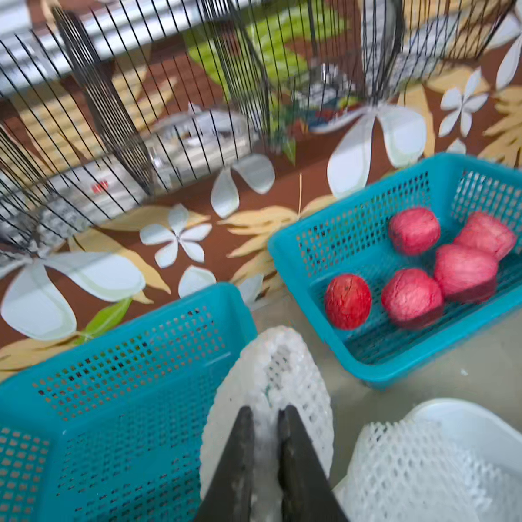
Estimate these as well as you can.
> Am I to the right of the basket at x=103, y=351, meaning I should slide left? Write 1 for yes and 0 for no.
1
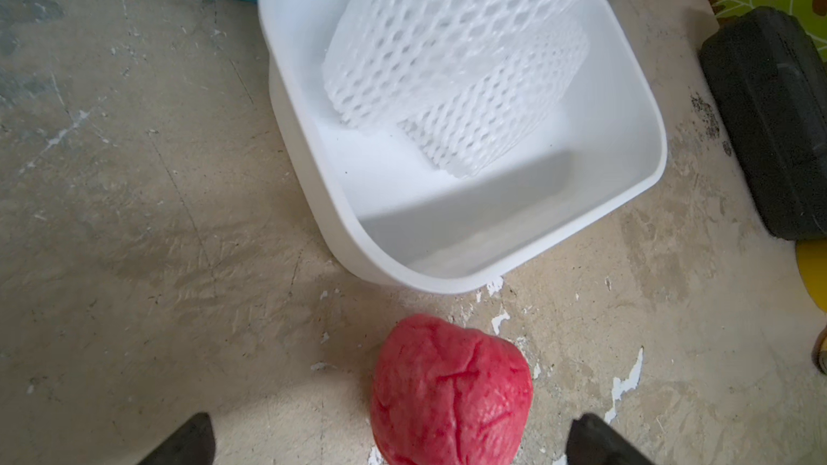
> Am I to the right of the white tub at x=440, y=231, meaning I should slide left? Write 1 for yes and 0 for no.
0
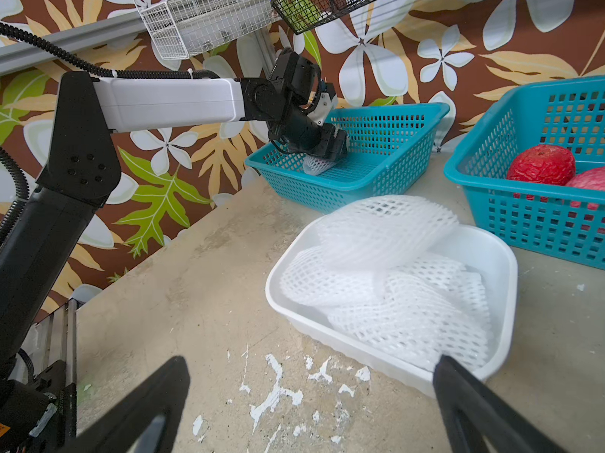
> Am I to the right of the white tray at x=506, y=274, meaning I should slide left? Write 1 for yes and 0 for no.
0
